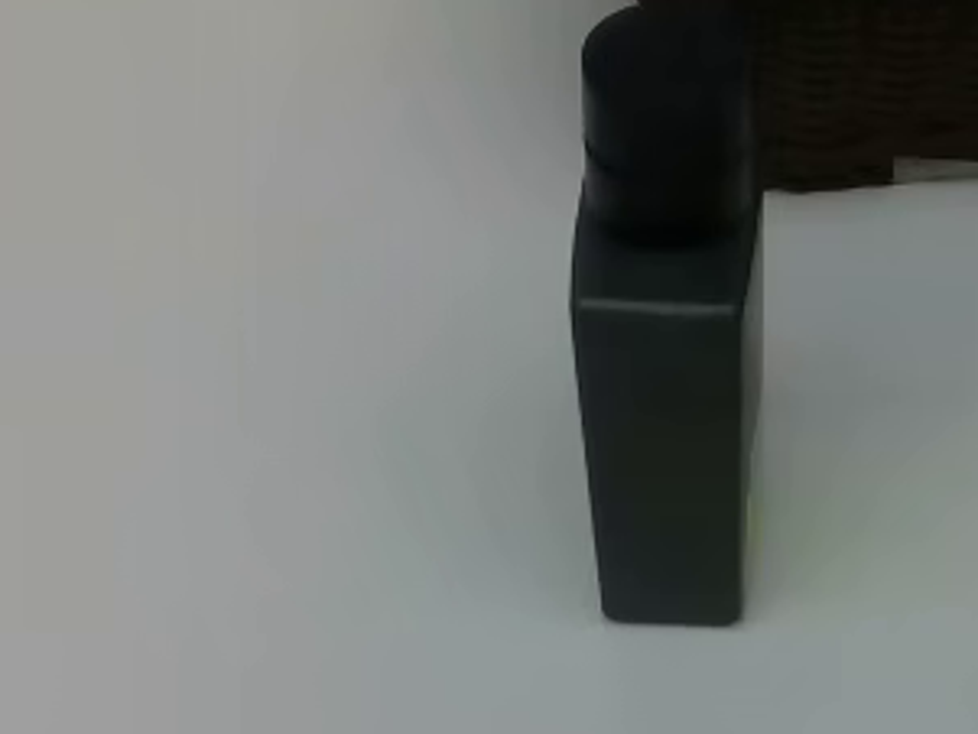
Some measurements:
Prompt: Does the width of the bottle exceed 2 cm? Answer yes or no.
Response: yes

